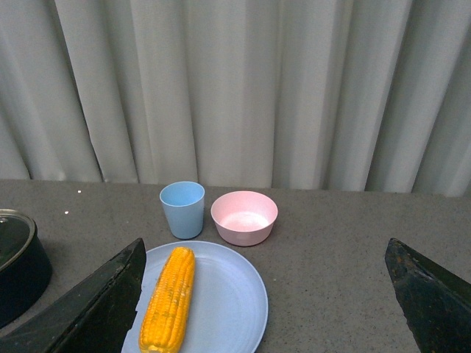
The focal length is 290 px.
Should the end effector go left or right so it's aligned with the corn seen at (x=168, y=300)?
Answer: left
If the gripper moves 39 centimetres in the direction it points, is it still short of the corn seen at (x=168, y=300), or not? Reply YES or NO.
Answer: NO
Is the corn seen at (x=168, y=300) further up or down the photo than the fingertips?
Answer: down
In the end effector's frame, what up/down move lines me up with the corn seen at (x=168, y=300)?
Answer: down by 23.7 centimetres
